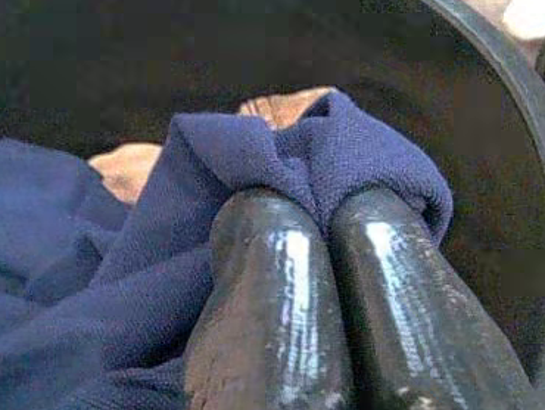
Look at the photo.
Which object has the greater depth, the surface at (x=257, y=111) or the surface at (x=541, y=332)?
=> surface at (x=257, y=111)
Which is farther from the spot the photo was taken from, the surface at (x=394, y=77) or the surface at (x=109, y=162)?
=> surface at (x=109, y=162)
What distance separates the surface at (x=336, y=2) from the surface at (x=394, y=77)? Measure in m. Just the number.
=> 0.040
Can you tell if the surface at (x=336, y=2) is more than 0.16 m away from the camera?
=> yep
Please estimate how far the surface at (x=109, y=162) lies from the surface at (x=257, y=111). Measure in m. Just the number.
=> 0.082
how far away is the surface at (x=525, y=121) from the camera in this shot
Measure in m. Just the number.
=> 0.165
the camera and the surface at (x=55, y=89) less than 0.6 m apart?
=> yep
